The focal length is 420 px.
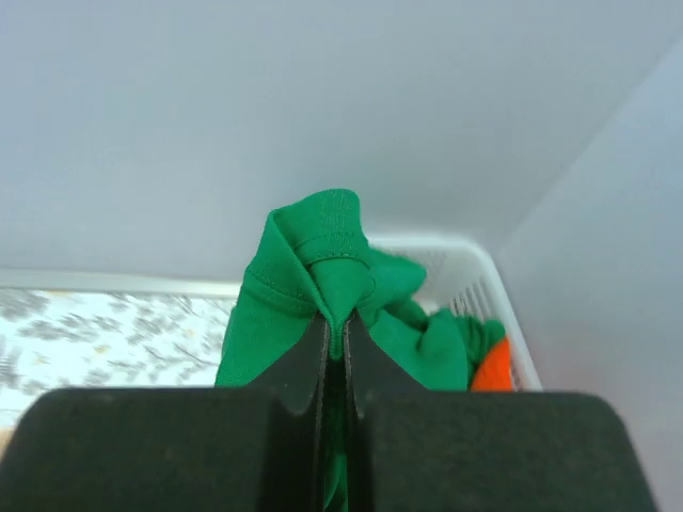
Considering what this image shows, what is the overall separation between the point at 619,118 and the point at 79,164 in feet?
1.643

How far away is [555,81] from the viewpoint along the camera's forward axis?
13.80 inches

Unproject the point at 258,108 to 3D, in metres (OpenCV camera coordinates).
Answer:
(-0.071, -0.130, 0.356)

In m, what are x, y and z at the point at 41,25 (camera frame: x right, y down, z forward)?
(-0.211, -0.165, 0.291)

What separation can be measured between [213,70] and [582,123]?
0.331 meters

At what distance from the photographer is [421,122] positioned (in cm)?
37.8

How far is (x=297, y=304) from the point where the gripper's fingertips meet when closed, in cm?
1.8

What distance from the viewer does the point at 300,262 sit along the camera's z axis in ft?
0.440

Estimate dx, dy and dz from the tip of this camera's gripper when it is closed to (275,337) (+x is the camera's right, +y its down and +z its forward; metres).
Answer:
(-0.020, 0.006, -0.010)

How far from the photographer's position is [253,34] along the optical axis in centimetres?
30.5

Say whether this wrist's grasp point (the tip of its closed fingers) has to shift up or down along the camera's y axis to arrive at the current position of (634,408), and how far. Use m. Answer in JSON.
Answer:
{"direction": "down", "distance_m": 0.103}

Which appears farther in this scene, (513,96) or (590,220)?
(590,220)

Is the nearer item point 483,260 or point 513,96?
point 513,96

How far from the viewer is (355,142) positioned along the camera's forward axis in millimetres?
392

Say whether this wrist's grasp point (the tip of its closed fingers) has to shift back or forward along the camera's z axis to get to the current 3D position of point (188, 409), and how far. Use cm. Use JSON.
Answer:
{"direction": "back", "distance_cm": 11.6}

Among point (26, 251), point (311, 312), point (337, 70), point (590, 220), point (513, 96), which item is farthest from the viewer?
point (26, 251)

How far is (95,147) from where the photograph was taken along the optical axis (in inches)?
14.94

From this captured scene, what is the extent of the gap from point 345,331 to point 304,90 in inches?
11.08

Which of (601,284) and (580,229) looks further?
(580,229)

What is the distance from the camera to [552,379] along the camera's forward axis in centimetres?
43.9

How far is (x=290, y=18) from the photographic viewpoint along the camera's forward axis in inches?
11.72

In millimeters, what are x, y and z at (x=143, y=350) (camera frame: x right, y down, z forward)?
(-231, 104, 485)

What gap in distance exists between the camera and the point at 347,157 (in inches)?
16.03

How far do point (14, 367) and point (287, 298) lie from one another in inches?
18.55

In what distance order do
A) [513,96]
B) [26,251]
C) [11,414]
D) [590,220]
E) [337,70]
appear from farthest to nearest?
[26,251] > [11,414] > [590,220] > [513,96] > [337,70]

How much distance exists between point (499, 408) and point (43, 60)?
1.313ft

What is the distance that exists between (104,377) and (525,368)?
0.459 metres
